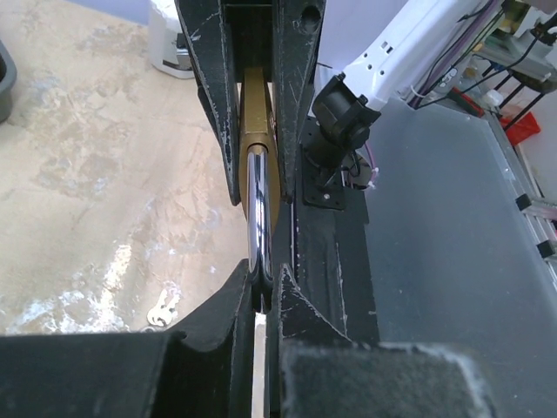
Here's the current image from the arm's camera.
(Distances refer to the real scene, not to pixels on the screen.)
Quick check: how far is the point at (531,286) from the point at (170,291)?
The 3D distance between the point at (531,286) and the point at (170,291) comes to 0.602 m.
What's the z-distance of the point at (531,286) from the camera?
The distance between the lens and the point at (531,286) is 0.590 m.
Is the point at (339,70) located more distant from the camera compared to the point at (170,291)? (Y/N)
Y
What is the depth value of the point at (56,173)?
The point at (56,173) is at a depth of 0.414 m.
